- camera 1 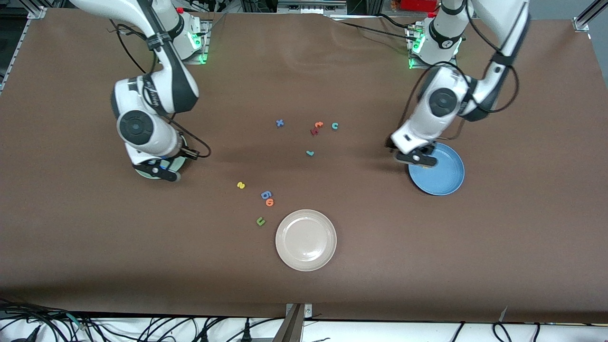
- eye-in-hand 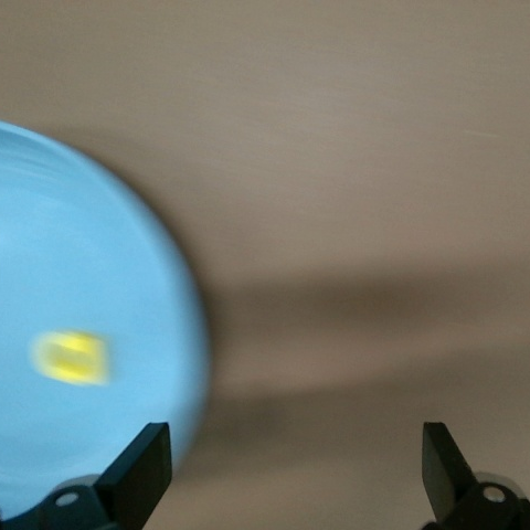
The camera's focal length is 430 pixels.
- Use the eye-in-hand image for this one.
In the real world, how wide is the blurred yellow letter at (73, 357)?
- 2.6 centimetres
